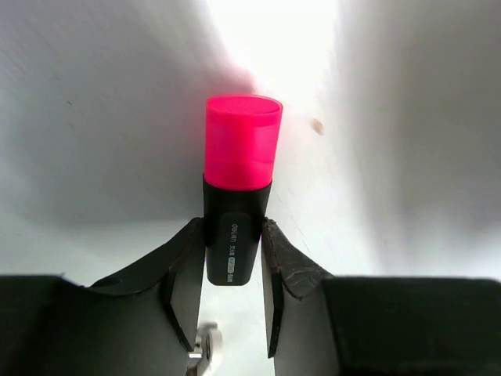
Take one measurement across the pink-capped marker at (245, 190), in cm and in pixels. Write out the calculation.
Physical size ≈ 2.7 cm
Opposite edges: (204, 189), (269, 191)
Apparent size = √((269 - 204)² + (191 - 189)²) = 65 px
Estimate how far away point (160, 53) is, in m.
0.107
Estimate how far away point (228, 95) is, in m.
0.113
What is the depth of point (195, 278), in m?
0.127
